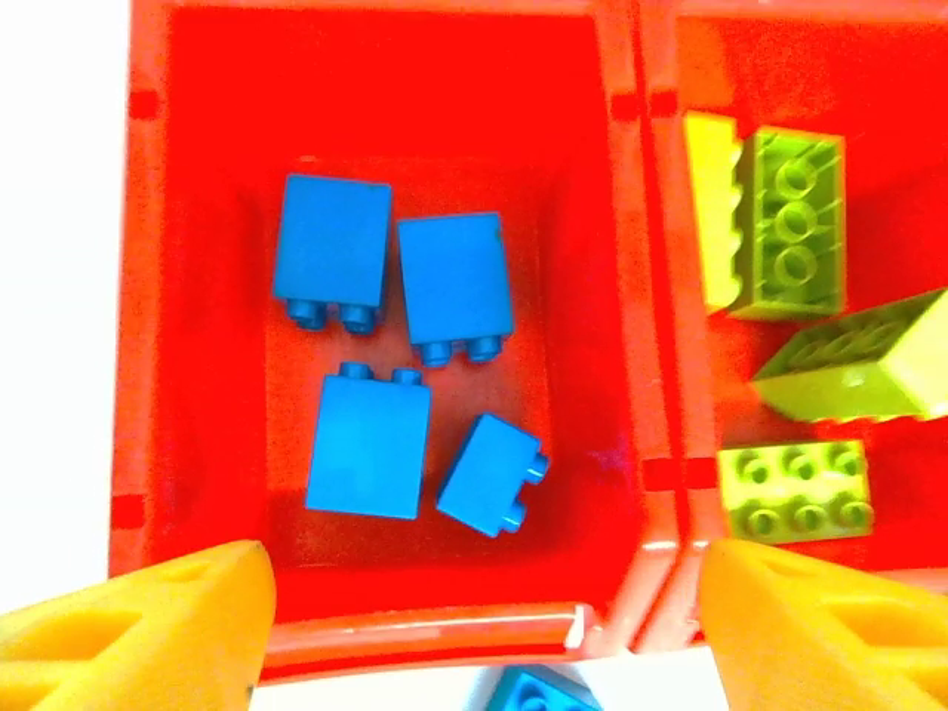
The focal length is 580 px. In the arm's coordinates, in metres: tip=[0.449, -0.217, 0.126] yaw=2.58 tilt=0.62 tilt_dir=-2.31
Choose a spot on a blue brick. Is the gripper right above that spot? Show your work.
Blue brick: at (366, 467)
Going straight down, the gripper lands at: (452, 518)
Gap right in the picture ≈ -0.025 m
Gap up in the picture ≈ 0.015 m
Picture right, in the arm's axes = (cos(yaw), sin(yaw)) = (cos(2.58), sin(2.58)) = (-0.846, 0.533)
Picture up, in the arm's axes = (-sin(yaw), cos(yaw)) = (-0.533, -0.846)
Move = gap right · picture right + gap up · picture up = -0.025 · (-0.846, 0.533) + 0.015 · (-0.533, -0.846) = (0.013, -0.026) m
Target = tip + move = (0.449, -0.217) + (0.013, -0.026) = (0.462, -0.243) m
Length of the move = √(0.013² + (-0.026)²) = 0.029 m
Lined up (within 0.02 m)? 0.029 ≥ 0.02, so no
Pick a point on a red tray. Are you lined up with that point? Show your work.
Red tray: at (501, 107)
Going straight down, the gripper lands at: (452, 518)
Gap right in the picture ≈ 0.017 m
Gap up in the picture ≈ 0.125 m
Picture right, in the arm's axes = (cos(yaw), sin(yaw)) = (cos(2.58), sin(2.58)) = (-0.846, 0.533)
Picture up, in the arm's axes = (-sin(yaw), cos(yaw)) = (-0.533, -0.846)
Move = gap right · picture right + gap up · picture up = 0.017 · (-0.846, 0.533) + 0.125 · (-0.533, -0.846) = (-0.081, -0.097) m
Target = tip + move = (0.449, -0.217) + (-0.081, -0.097) = (0.368, -0.314) m
Length of the move = √((-0.081)² + (-0.097)²) = 0.126 m
Lined up (within 0.02 m)? 0.126 ≥ 0.02, so no
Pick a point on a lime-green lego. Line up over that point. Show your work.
Lime-green lego: at (785, 492)
Going straight down, the gripper lands at: (452, 518)
Gap right in the picture ≈ 0.110 m
Gap up in the picture ≈ 0.004 m
Picture right, in the arm's axes = (cos(yaw), sin(yaw)) = (cos(2.58), sin(2.58)) = (-0.846, 0.533)
Picture up, in the arm's axes = (-sin(yaw), cos(yaw)) = (-0.533, -0.846)
Move = gap right · picture right + gap up · picture up = 0.110 · (-0.846, 0.533) + 0.004 · (-0.533, -0.846) = (-0.095, 0.055) m
Target = tip + move = (0.449, -0.217) + (-0.095, 0.055) = (0.354, -0.162) m
Length of the move = √((-0.095)² + 0.055²) = 0.110 m
Lined up to begin with (within 0.02 m)? 0.110 ≥ 0.02, so no
